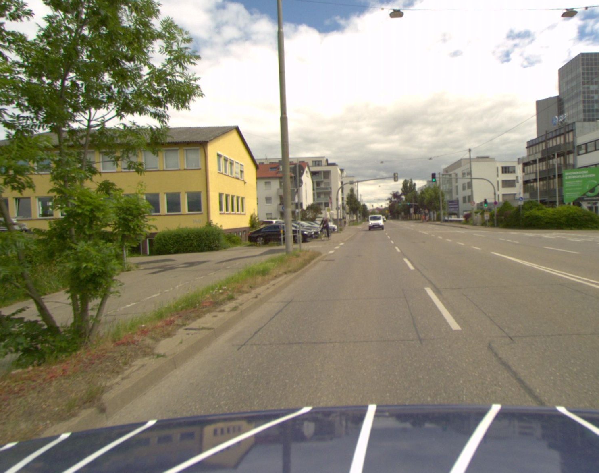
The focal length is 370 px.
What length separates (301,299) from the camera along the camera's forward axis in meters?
8.14

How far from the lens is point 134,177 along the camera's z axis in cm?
557

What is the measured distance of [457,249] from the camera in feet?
52.0

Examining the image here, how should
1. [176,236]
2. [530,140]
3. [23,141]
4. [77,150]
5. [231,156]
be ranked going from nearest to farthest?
[23,141]
[77,150]
[176,236]
[231,156]
[530,140]

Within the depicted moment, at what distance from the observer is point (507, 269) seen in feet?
32.1

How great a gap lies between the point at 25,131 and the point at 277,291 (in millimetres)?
5517

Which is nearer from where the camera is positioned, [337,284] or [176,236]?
[337,284]

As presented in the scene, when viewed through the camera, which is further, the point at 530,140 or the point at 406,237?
the point at 530,140

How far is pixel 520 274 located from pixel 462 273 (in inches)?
59.6

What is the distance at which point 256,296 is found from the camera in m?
8.14

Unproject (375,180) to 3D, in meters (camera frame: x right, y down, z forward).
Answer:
(8.62, -6.28, 39.95)

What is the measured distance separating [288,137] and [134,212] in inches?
421

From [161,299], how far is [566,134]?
206ft

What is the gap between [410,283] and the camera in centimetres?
898

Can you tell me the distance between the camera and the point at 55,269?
16.3 ft

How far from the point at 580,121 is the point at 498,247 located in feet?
170

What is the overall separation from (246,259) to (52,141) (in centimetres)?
1579

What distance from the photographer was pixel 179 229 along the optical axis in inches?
1054

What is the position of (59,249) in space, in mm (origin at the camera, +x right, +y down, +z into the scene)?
(-2532, 126, 4647)

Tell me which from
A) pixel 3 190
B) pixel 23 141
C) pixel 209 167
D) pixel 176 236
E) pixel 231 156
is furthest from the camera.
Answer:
pixel 231 156

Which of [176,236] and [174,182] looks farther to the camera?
[174,182]

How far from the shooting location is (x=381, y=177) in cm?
3979

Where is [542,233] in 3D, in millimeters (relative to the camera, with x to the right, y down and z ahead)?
(18744, -178, 25182)
